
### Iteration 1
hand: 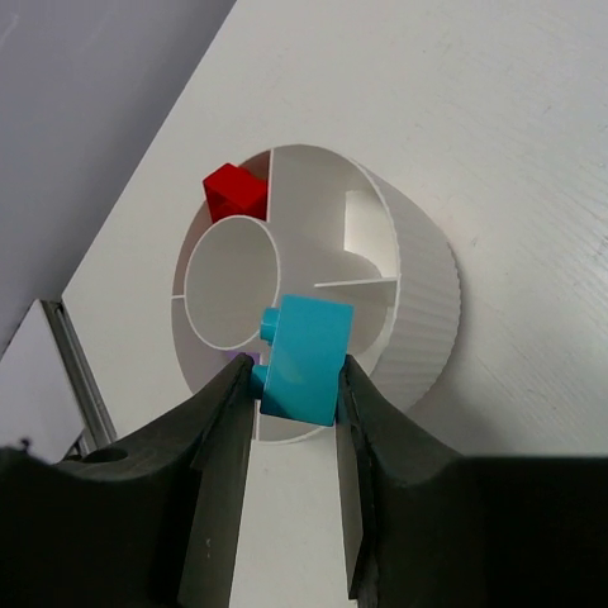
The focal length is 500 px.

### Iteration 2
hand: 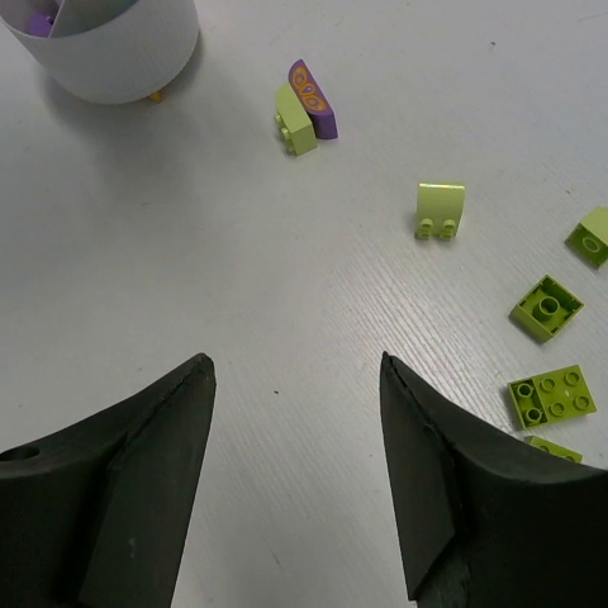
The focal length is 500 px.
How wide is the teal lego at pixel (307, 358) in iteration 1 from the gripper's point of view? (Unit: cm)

Around 1.9 centimeters.


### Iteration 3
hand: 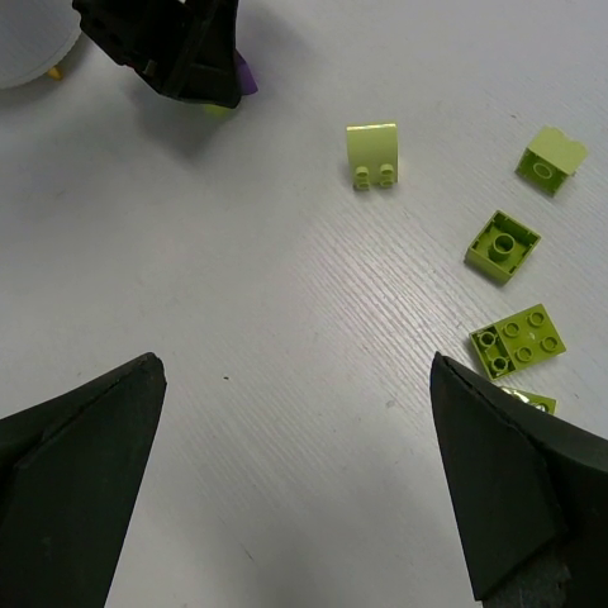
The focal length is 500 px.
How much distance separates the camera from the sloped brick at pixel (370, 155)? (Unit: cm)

Around 31.7 centimeters.

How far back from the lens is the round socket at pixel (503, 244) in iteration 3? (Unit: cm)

Around 31.7 centimeters.

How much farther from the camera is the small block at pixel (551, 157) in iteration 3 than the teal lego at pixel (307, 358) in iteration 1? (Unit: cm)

17.4 centimeters.

